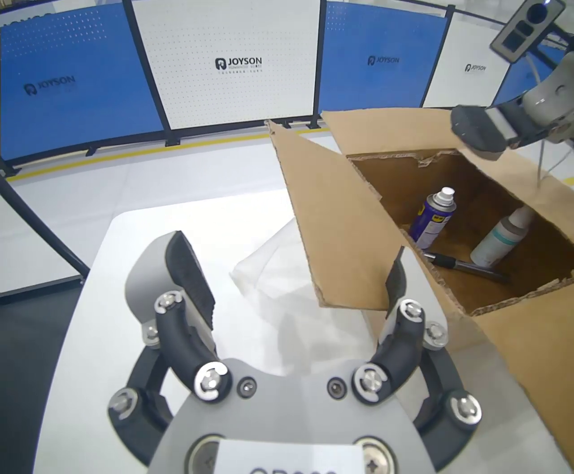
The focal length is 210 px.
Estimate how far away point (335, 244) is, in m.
0.14
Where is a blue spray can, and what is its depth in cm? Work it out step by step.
Pixel: (437, 214)
Endpoints: (421, 208), (445, 225)
Size in pixels = sqrt((445 - 421)^2 + (225 - 208)^2) = 29 px
Physical size: about 4.3 cm
Depth = focal length * physical size / size in pixels = 210 * 4.3 / 29 = 31.1 cm
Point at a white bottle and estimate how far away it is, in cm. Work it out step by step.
Pixel: (501, 240)
Endpoints: (493, 227), (514, 247)
Size in pixels = sqrt((514 - 493)^2 + (247 - 227)^2) = 29 px
Physical size: about 4.1 cm
Depth = focal length * physical size / size in pixels = 210 * 4.1 / 29 = 29.7 cm
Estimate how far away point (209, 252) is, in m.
0.38
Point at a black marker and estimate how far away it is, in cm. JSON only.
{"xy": [466, 267], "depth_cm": 34.0}
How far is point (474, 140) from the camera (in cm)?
17.2
